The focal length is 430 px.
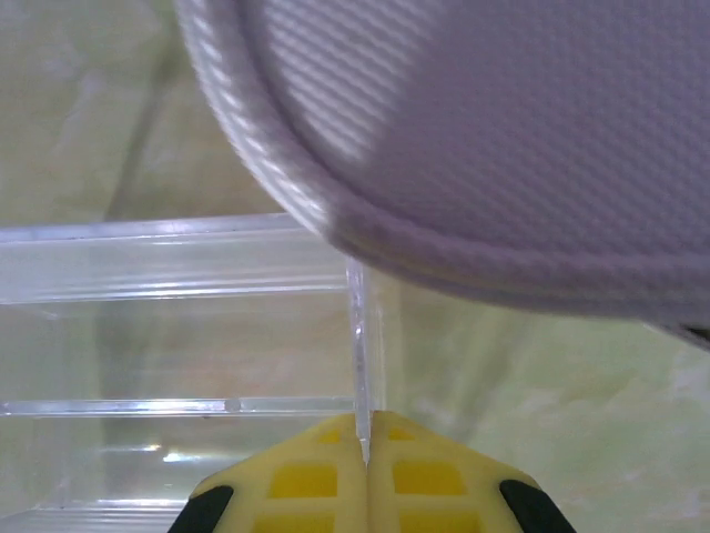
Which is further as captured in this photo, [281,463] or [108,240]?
[108,240]

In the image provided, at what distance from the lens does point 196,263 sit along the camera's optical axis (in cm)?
14.1

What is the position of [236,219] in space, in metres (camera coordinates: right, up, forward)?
(-0.039, 0.015, 0.139)

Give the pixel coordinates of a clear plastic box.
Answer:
(358, 333)

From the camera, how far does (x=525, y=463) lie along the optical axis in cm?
13.7

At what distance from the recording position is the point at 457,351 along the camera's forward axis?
0.137 m

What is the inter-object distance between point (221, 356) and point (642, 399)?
0.442 feet

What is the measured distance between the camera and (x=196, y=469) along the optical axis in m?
0.145

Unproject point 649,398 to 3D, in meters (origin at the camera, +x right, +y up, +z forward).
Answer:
(0.091, -0.041, 0.133)

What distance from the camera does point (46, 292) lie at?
148 millimetres

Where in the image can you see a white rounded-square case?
(499,144)

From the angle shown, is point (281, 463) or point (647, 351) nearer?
point (281, 463)

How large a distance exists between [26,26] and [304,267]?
0.404ft

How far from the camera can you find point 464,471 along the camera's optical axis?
67 millimetres

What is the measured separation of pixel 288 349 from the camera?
0.460ft

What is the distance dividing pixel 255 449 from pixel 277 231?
0.073 m

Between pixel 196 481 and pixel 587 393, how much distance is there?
0.433ft

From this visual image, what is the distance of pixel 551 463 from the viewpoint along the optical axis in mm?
136
